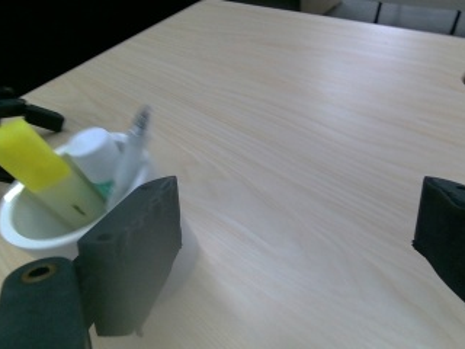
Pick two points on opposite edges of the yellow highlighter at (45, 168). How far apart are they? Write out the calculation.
True size: about 2.5 cm
Opposite edges: (27, 188), (58, 156)
Apparent size = sqrt((58 - 27)^2 + (188 - 156)^2) = 45 px
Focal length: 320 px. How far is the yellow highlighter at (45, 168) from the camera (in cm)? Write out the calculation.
Depth = focal length * true size / apparent size = 320 * 2.5 / 45 = 17.8 cm
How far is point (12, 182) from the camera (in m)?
0.318
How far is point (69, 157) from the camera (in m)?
0.205
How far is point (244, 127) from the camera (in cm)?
34.5
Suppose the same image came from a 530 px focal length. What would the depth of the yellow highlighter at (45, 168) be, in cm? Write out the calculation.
Depth = focal length * true size / apparent size = 530 * 2.5 / 45 = 29.4 cm
